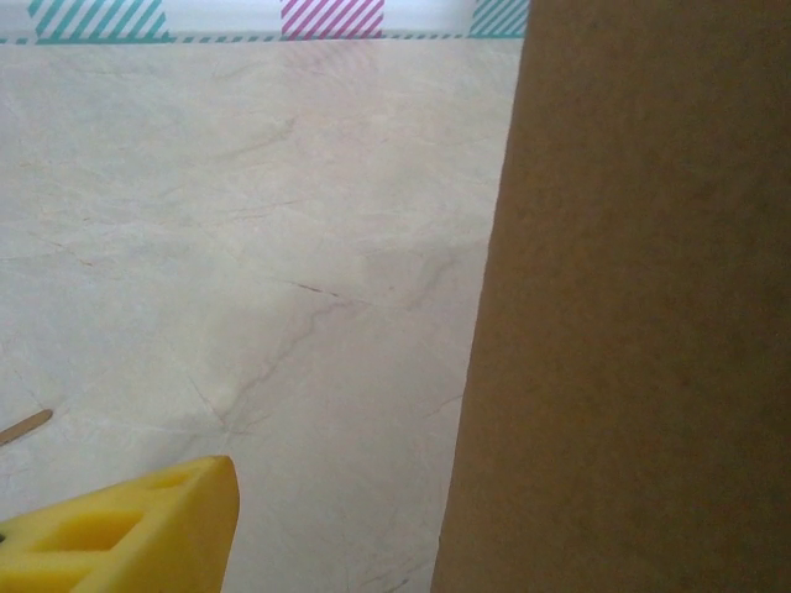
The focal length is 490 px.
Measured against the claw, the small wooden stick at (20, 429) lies left.
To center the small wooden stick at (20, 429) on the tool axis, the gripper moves 116 millimeters left and 30 millimeters down.
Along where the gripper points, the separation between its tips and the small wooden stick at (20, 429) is 49 millimeters.
